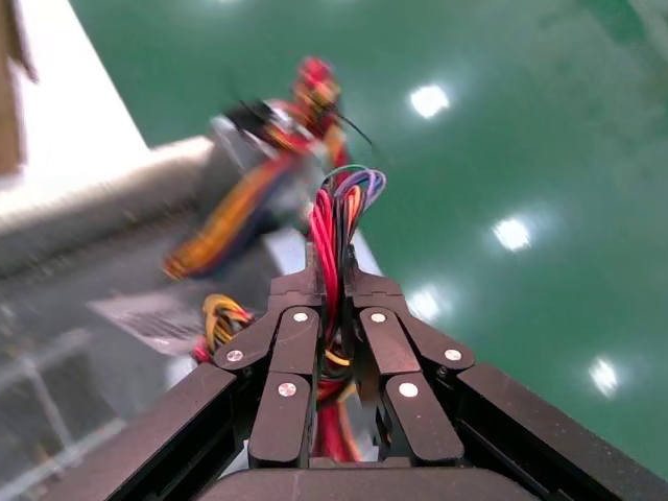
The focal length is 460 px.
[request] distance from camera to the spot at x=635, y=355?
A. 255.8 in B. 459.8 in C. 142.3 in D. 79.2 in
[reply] D
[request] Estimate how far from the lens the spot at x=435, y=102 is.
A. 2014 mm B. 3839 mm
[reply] A
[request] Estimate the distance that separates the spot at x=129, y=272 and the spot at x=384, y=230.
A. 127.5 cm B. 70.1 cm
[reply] A
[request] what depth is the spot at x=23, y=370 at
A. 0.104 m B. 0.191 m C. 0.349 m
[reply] C
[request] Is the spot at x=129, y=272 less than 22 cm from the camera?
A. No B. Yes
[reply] A
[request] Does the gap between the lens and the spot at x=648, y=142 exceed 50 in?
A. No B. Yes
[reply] B
